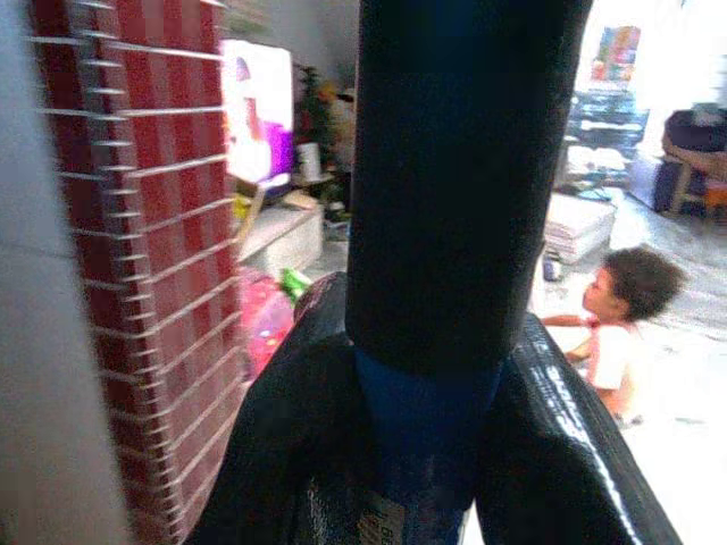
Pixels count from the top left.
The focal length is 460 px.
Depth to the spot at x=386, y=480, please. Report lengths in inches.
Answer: 2.7
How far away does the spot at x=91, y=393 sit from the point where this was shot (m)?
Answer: 0.488
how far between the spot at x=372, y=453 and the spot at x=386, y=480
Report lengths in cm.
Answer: 0.5
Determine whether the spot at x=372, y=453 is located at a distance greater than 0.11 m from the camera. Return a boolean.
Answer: False
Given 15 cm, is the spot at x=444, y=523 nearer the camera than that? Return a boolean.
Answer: True
